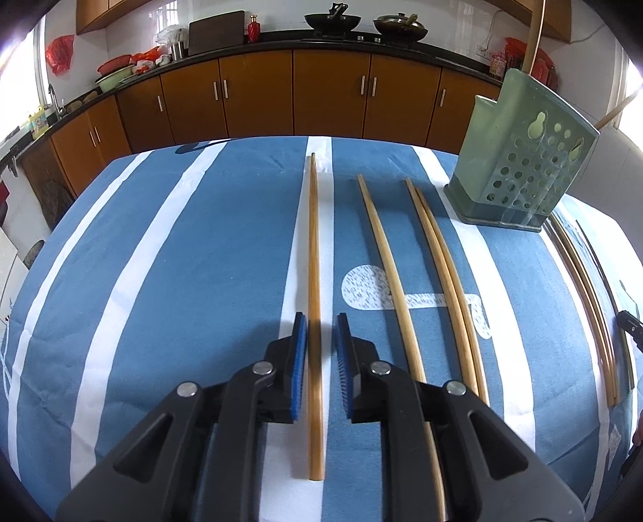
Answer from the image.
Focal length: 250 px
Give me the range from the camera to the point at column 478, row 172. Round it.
16 cm

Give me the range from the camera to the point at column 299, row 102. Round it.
106 cm

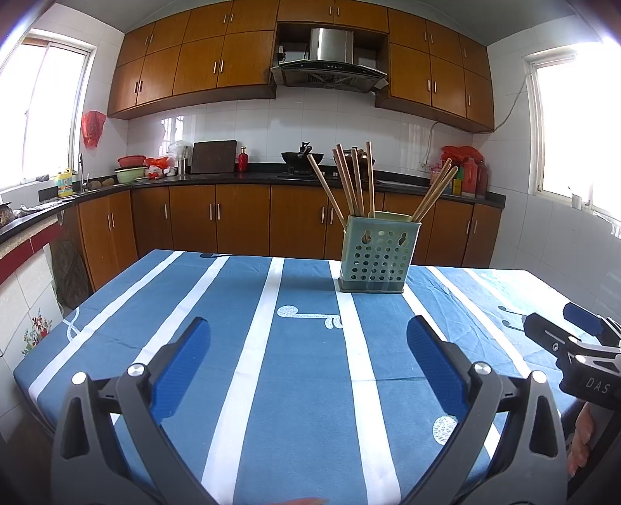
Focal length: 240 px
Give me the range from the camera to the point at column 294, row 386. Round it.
22 cm

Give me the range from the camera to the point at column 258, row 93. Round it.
156 cm

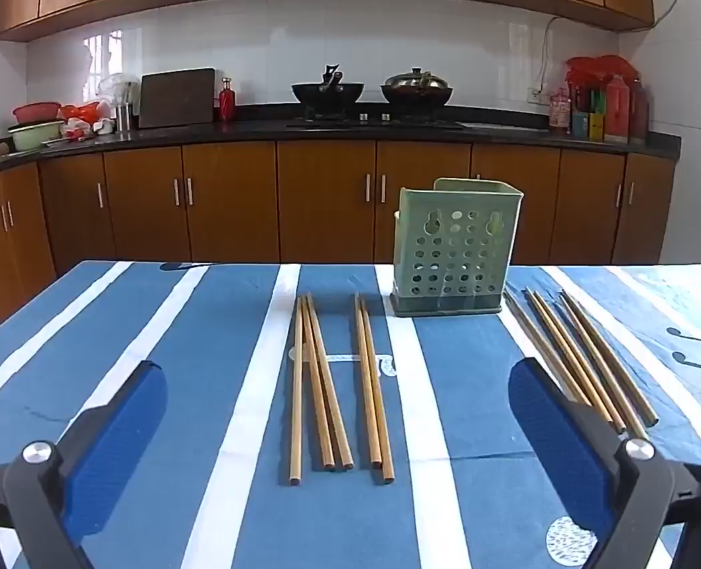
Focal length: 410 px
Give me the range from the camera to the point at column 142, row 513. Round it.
20 cm

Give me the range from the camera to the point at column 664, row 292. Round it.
49 cm

